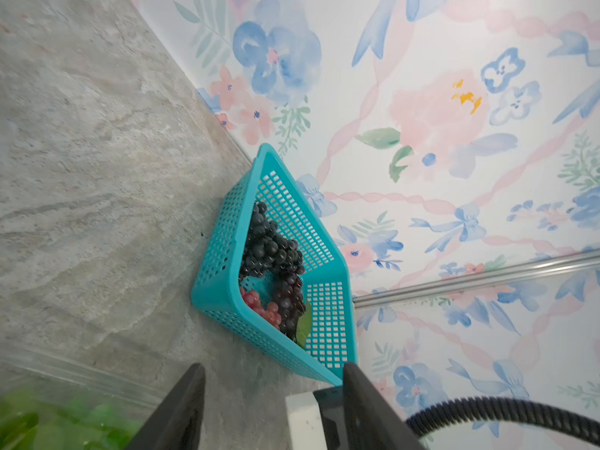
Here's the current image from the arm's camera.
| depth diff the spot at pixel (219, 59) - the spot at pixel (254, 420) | 9.8 cm |
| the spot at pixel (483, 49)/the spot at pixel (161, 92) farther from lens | the spot at pixel (483, 49) |
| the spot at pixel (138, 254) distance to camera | 25.4 cm |
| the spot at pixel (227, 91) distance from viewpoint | 46.9 cm |
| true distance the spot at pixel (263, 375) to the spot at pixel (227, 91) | 46.8 cm |
